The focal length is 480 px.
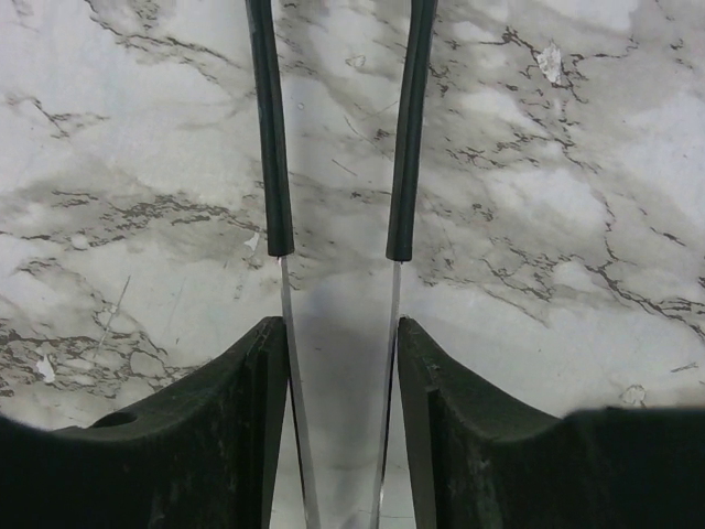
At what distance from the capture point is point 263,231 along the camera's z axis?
16.5 cm

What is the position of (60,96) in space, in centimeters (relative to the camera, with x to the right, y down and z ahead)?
(-9.9, -5.7, 16.2)

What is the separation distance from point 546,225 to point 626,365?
0.190 feet

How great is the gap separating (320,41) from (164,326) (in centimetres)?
11.1

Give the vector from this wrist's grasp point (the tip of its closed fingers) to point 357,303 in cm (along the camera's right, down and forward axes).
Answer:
(0.5, -0.6, 1.7)

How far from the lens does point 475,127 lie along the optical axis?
163 millimetres

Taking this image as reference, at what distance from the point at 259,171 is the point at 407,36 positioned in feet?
0.222

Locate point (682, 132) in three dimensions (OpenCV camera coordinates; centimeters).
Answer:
(11.5, -4.6, 16.4)

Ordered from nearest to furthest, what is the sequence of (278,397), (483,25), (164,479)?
(164,479), (278,397), (483,25)

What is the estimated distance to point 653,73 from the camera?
16.3 centimetres

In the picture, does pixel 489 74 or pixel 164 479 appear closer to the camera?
pixel 164 479

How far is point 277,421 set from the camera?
0.123 metres

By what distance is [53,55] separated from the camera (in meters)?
0.162

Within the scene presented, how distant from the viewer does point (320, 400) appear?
0.168 m

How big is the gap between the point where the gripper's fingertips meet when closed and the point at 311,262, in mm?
28

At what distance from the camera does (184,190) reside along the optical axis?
0.539ft

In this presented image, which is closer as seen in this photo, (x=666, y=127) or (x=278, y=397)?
(x=278, y=397)

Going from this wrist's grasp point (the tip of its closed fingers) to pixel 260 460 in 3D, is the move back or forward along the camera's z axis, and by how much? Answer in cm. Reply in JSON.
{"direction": "back", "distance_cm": 4.6}

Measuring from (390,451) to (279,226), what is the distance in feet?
0.289

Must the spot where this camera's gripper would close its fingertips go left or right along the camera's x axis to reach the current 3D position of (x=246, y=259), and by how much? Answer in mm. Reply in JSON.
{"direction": "left", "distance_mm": 33}

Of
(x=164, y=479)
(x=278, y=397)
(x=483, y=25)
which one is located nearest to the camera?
(x=164, y=479)

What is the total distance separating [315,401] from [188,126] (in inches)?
4.12

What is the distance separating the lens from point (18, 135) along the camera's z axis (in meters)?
0.163

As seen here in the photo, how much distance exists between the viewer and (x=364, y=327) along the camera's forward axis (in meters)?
0.167

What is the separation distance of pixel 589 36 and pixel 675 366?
0.393 ft

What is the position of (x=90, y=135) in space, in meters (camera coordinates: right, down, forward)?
(-0.089, -0.044, 0.163)

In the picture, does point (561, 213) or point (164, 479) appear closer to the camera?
point (164, 479)
